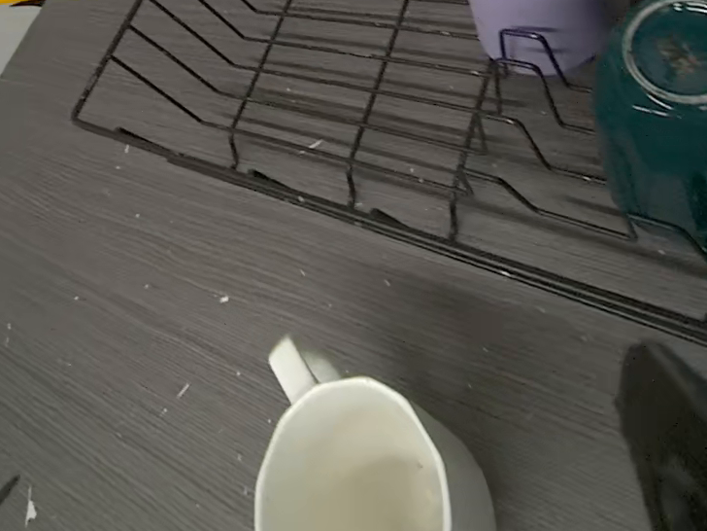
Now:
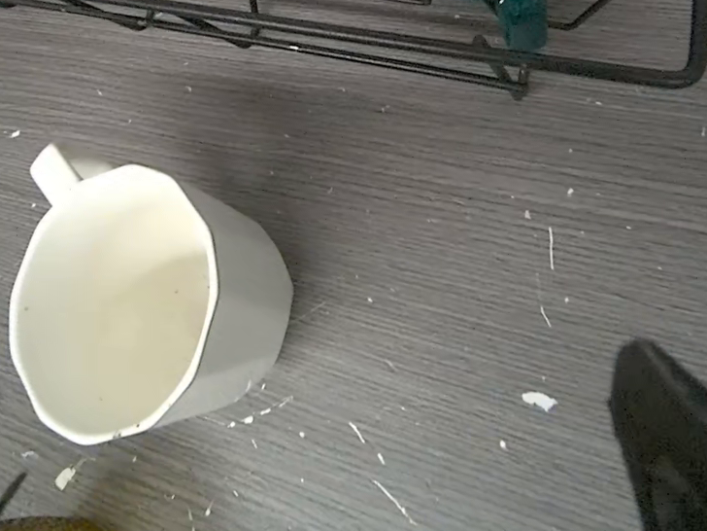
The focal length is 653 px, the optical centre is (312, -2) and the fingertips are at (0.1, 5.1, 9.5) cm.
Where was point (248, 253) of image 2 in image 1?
[465, 481]
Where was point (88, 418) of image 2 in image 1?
out of view
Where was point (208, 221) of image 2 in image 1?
[440, 450]
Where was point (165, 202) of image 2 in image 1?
[384, 413]
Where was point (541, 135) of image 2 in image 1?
out of view
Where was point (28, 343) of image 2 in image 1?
out of view
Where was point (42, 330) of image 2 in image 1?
[276, 523]
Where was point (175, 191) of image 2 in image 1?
[406, 411]
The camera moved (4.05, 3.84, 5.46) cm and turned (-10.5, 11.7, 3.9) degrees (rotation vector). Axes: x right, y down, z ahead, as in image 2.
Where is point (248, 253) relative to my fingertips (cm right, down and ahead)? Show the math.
Match in image 1: (465, 481)
Lens distortion: small
Corrected for the turn = (465, 481) rotated by (10.5, -11.7, -3.9) degrees = (345, 301)
Disparity in x = 345 - 248 = 97 px
Pixels from centre = 345 - 312 = 33 px
Depth = (focal length * move right - pixels from centre * move ahead) / disparity = (653 * 4.05 - 33 * 5.46) / 97 = (2644.65 - 180.18) / 97 = 2464.47 / 97 = 25.4 cm
Right of the camera ~ -2.5 cm
Down from the camera ~ 9.2 cm
Offset = (right, down, depth) - fingertips = (-2.5, 9.2, 25.4) - (0.1, 5.1, 9.5) = (-2.6, 4.1, 15.9) cm
Is that point where the fingertips would close? no
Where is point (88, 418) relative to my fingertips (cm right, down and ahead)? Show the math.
Match in image 1: out of view, so can't triangulate
Depth ~ 22.7 cm
Right of the camera ~ -7.7 cm
Down from the camera ~ 13.6 cm
Offset = (right, down, depth) - fingertips = (-7.7, 13.6, 22.7) - (0.1, 5.1, 9.5) = (-7.8, 8.5, 13.2) cm
Is that point where the fingertips would close? no
